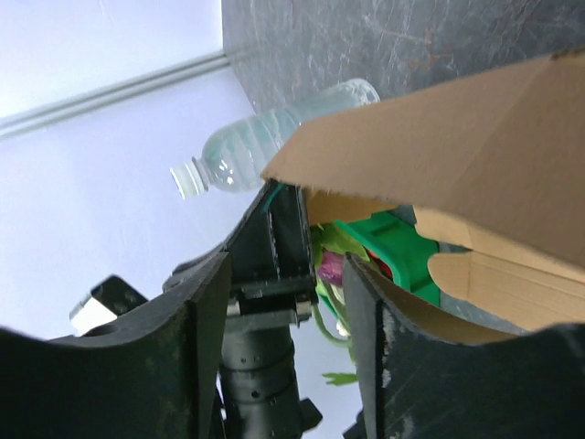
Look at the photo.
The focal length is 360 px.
- point <260, 356> depth estimate: 23.6 cm.
- sensor-to-point <232, 202> distance: 77.1 cm.
- estimated depth of point <544, 418>: 3.6 cm.
- which farther point <105, 144> or point <271, 52>: Point <105, 144>.
- point <110, 157> observed depth: 75.3 cm.
- lens-to-point <71, 176> distance: 73.2 cm.
- range point <110, 157> to point <232, 202>: 27.5 cm.
